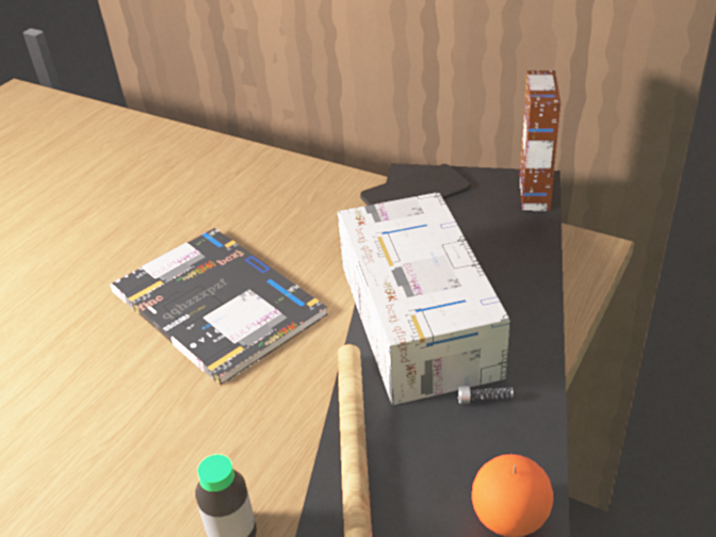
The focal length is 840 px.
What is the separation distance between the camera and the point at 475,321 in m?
0.865

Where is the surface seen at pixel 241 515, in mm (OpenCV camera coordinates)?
(-104, 221, 758)

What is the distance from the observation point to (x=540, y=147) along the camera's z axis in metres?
1.094

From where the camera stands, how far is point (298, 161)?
4.257 ft

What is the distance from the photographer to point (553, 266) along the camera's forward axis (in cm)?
106.4

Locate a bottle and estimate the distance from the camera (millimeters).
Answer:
[224,499], 738 millimeters

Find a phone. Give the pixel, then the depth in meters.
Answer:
(418, 185), 1.209 meters

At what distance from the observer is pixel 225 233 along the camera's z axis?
1.166 m

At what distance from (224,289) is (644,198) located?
2.314ft

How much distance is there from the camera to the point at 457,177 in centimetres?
121.9

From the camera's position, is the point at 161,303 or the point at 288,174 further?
the point at 288,174

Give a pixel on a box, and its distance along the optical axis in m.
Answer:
(422, 298), 0.897 m

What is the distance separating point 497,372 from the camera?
91.2 cm

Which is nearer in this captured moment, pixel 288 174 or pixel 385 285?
pixel 385 285

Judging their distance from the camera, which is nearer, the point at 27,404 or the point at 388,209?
the point at 27,404

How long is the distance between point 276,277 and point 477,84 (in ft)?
1.746

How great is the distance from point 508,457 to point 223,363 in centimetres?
35.3

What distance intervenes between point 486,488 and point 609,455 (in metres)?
1.096

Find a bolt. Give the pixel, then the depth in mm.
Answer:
[484,393], 892 mm

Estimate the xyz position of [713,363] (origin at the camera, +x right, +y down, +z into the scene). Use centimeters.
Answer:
(93.6, 25.1, 217.3)

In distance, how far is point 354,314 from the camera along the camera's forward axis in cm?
102.0
